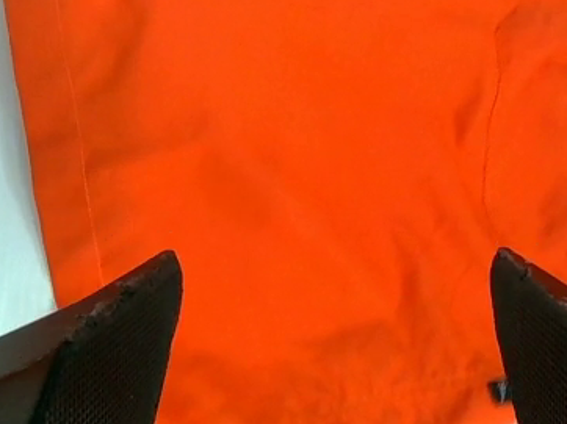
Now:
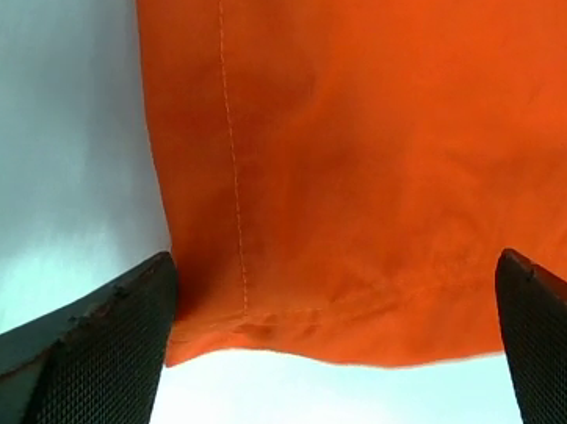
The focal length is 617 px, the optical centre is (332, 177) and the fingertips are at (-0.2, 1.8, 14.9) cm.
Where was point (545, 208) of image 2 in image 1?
[375, 361]
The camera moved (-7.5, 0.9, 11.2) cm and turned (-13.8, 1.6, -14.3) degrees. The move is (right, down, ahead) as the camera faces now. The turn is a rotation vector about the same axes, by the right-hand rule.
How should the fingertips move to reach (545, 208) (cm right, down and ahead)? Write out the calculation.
In image 1: (375, 361)
Lens distortion: small
Corrected for the turn = (375, 361) rotated by (13.8, -1.6, 14.3) degrees = (330, 211)
Shift in x = 330 - 545 = -215 px
Pixels from centre = 330 - 332 = -2 px
Depth = (focal length × move right - pixels from centre × move ahead) / shift = (617 × (-7.5) - (-2) × 11.2) / (-215) = (-4627.5 - (-22.4)) / (-215) = -4605.1 / (-215) = 21.4 cm
Right of the camera = (x - centre x) × depth / focal length = (545 - 332) × 21.4 / 617 = 7.4 cm
Down from the camera = (y - centre y) × depth / focal length = (208 - 177) × 21.4 / 617 = 1.1 cm
From the fingertips = (right, down, depth) - fingertips = (7.4, 1.1, 21.4) - (-0.2, 1.8, 14.9) = (7.6, -0.7, 6.5) cm
Between the fingers? no
